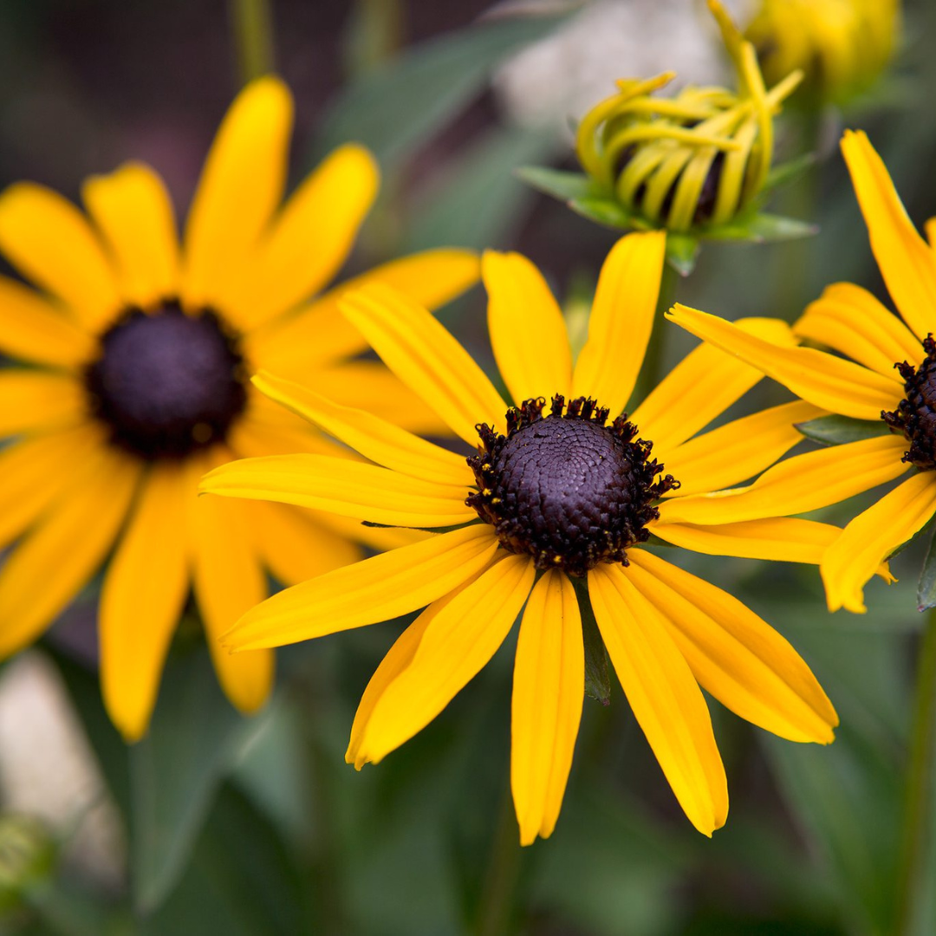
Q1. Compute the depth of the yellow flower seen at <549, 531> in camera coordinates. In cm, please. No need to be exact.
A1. 16

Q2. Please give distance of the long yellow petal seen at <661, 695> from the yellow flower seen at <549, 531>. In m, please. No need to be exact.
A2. 0.02

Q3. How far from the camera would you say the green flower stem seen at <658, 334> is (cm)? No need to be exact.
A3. 18

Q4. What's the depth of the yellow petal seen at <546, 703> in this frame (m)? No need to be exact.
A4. 0.15

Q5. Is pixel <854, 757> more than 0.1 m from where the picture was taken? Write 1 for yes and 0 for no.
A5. 1

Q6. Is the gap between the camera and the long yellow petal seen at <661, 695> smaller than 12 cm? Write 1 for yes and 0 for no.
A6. 0

